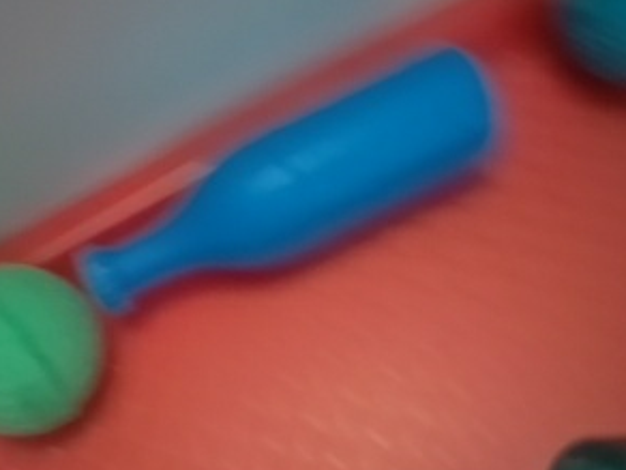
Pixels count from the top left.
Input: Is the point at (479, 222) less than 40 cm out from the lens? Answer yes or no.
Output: Yes.
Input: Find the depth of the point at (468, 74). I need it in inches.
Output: 7.1 in.
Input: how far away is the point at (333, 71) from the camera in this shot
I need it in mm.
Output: 195 mm.
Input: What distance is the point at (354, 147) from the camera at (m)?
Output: 0.174 m.
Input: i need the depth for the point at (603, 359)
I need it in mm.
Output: 180 mm.
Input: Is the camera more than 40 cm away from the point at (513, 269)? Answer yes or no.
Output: No.
